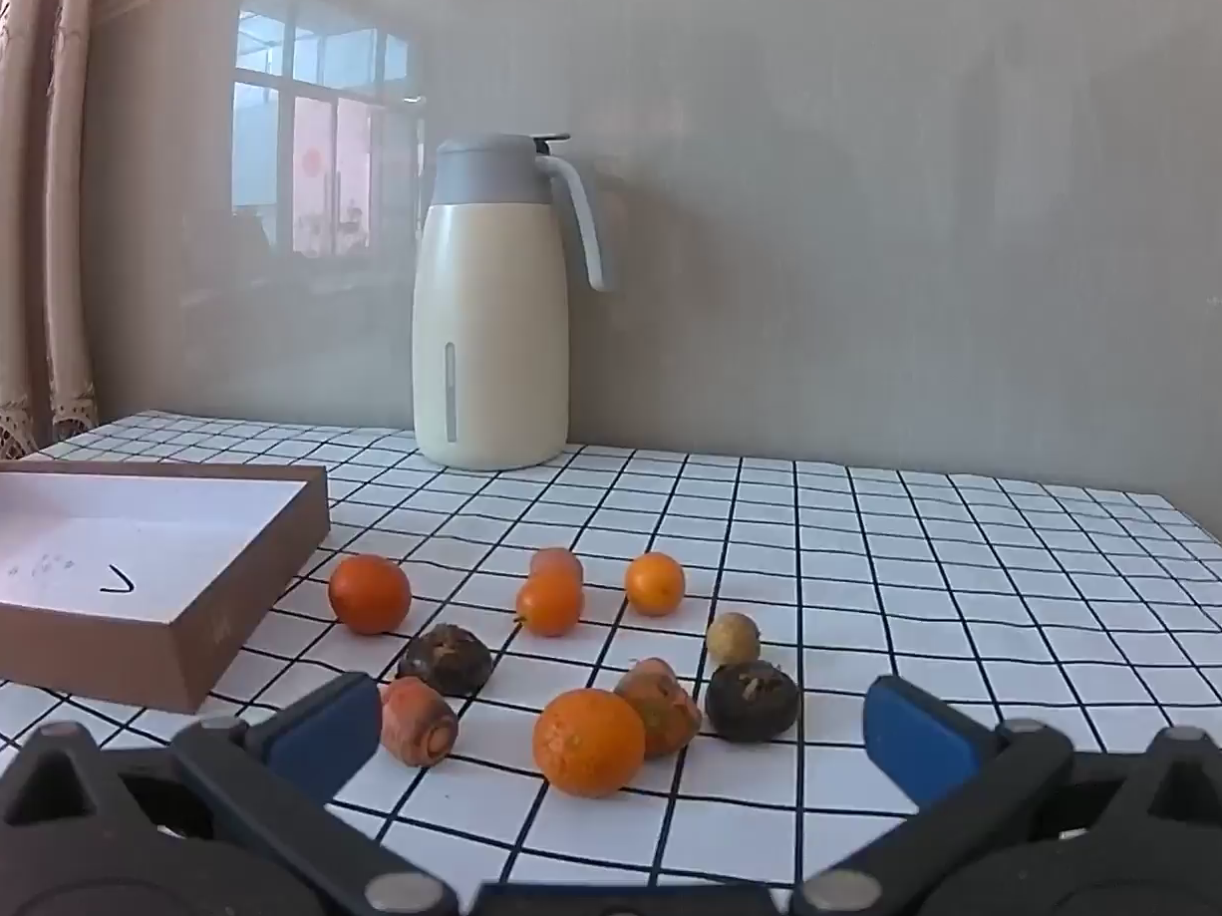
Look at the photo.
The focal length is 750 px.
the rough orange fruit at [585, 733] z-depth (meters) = 0.251
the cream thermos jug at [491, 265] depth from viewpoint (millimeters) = 555
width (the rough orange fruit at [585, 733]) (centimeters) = 4.0
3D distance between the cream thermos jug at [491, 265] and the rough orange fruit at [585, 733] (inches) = 16.3
